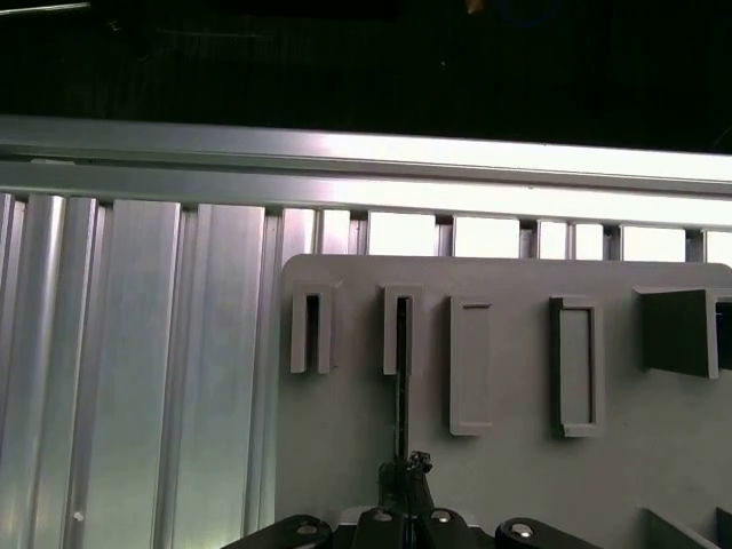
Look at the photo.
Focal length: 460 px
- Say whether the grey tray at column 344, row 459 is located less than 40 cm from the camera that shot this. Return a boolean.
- True
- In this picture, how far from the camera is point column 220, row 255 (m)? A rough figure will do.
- 0.21 m.
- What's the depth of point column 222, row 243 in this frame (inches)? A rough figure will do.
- 8 in.
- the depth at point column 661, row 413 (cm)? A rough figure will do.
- 20 cm.
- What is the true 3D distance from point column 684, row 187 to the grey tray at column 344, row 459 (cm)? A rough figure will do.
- 20 cm.
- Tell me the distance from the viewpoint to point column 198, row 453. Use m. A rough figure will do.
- 0.20 m.
